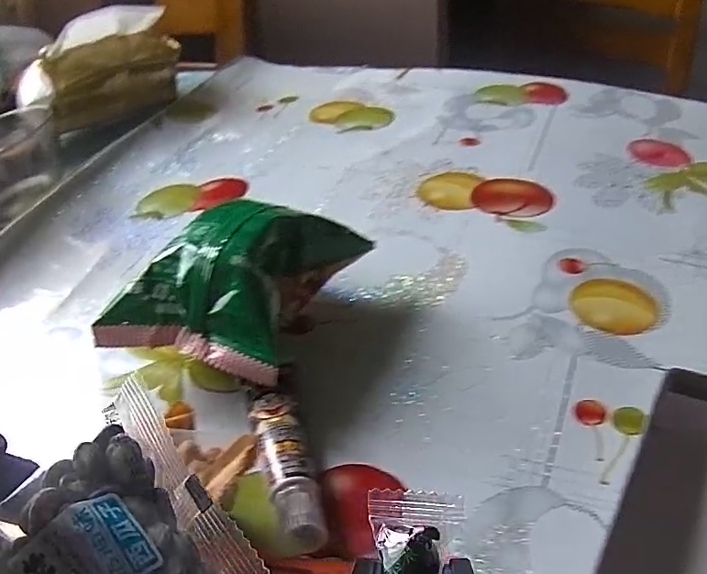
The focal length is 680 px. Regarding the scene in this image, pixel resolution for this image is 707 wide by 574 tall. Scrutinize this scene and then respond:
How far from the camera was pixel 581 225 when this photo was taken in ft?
1.506

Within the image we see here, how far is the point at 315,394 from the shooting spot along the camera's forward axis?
0.354m

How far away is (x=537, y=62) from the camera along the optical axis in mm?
1406

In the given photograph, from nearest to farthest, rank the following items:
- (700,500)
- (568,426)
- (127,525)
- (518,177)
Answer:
(127,525) < (700,500) < (568,426) < (518,177)

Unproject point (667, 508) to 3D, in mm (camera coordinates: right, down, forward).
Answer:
(137, 94, 265)

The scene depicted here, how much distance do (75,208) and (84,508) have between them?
445 millimetres

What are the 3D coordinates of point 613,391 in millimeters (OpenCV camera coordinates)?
(134, 51, 331)

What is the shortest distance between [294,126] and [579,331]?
14.66 inches

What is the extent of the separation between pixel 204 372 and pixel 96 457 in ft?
0.690

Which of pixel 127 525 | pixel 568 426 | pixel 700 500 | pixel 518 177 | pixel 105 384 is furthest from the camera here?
pixel 518 177

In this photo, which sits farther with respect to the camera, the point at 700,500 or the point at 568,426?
the point at 568,426

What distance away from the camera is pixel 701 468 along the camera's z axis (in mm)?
278

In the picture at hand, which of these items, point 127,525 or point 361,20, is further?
point 361,20

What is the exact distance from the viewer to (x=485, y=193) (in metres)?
0.504

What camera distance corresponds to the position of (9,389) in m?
0.386

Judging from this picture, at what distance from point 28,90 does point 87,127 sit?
0.266ft

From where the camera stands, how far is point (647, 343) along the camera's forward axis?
0.359 m

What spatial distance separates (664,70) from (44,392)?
1.338 m

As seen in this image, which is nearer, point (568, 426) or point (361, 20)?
point (568, 426)

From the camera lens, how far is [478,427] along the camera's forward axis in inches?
12.74

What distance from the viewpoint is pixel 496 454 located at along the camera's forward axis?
1.010 ft

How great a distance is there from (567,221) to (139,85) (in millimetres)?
477

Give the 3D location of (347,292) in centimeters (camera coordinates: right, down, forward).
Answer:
(-0.4, 0.4, 42.3)
